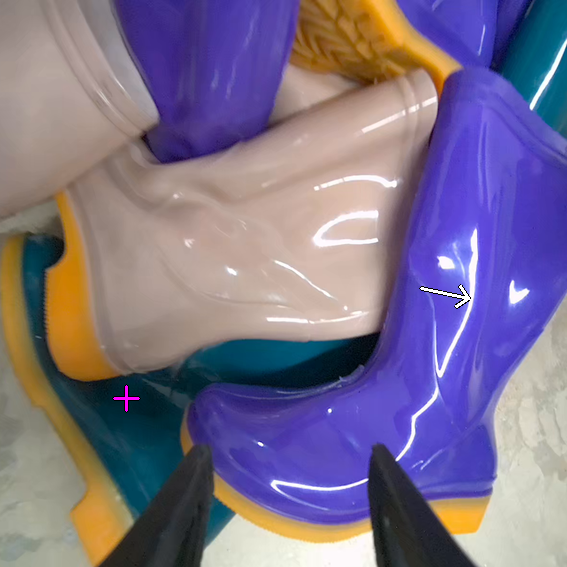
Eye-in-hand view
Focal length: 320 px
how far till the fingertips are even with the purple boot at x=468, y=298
11.6cm.
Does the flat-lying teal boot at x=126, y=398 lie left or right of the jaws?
Left.
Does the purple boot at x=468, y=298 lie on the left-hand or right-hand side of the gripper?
Right.
